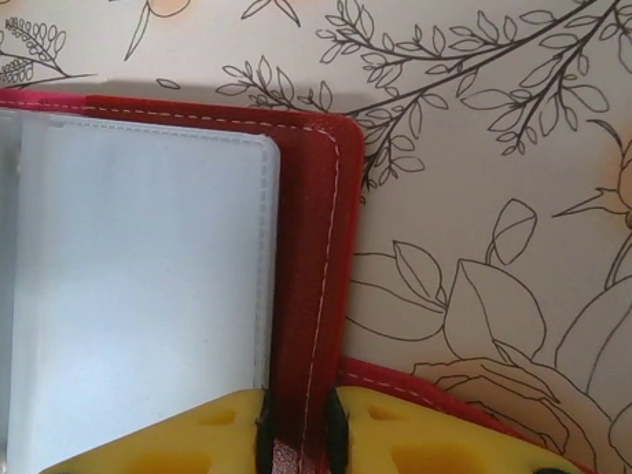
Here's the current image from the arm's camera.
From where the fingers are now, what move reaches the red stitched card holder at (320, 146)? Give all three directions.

Right 0.1 in; up 1.7 in; forward 0.7 in.

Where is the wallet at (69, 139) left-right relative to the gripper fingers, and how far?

Left 1.8 in.

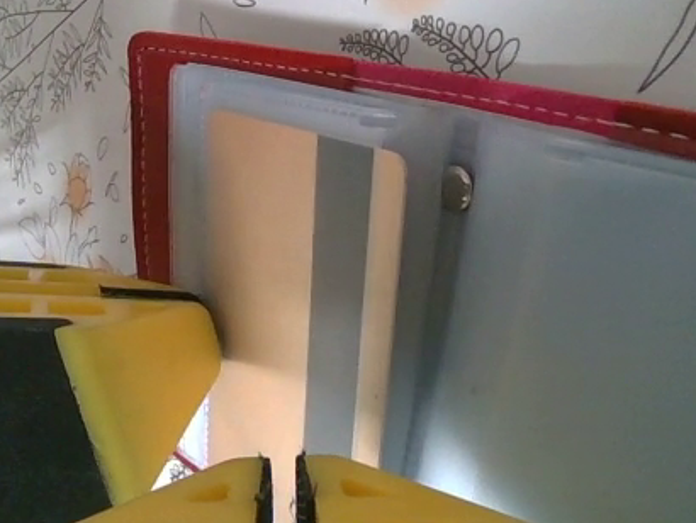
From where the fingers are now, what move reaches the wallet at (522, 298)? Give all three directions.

Right 1.3 in; up 1.0 in; forward 0.3 in.

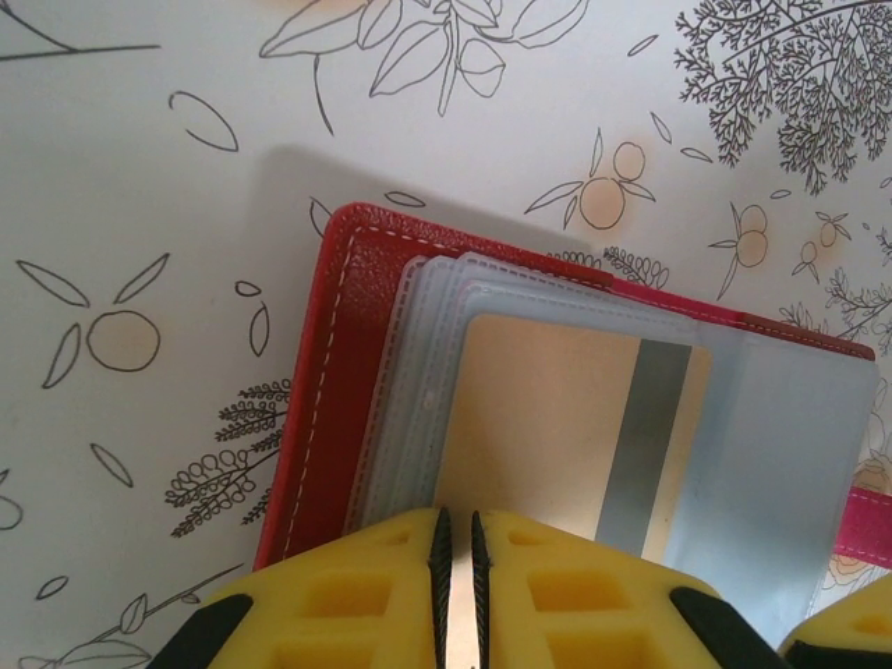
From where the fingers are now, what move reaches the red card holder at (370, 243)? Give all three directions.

Left 0.6 in; up 1.9 in; forward 0.4 in.

